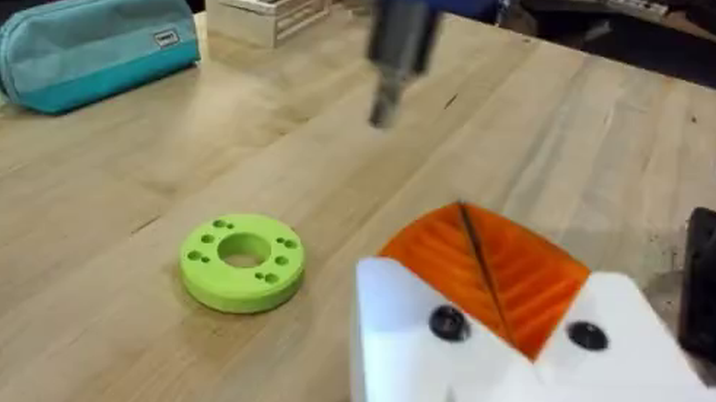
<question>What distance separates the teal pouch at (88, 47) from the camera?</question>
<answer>approximately 51.8 centimeters</answer>
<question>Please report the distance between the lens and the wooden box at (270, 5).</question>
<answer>approximately 67.6 centimeters</answer>
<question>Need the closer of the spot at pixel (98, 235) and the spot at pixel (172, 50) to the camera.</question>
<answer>the spot at pixel (98, 235)</answer>
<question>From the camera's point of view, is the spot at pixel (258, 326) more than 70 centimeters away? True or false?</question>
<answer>false</answer>
